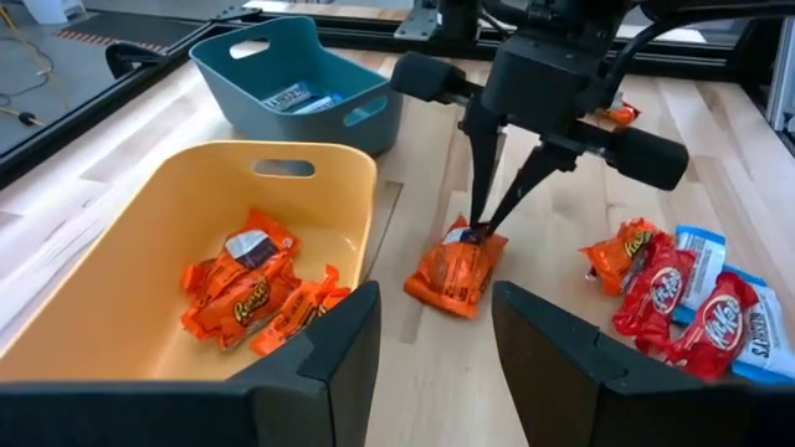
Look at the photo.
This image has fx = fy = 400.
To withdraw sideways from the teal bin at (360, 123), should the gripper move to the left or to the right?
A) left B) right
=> B
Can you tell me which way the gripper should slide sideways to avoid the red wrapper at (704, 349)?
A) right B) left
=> B
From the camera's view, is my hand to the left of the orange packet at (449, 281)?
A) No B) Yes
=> B
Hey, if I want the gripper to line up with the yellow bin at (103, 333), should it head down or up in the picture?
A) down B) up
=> A
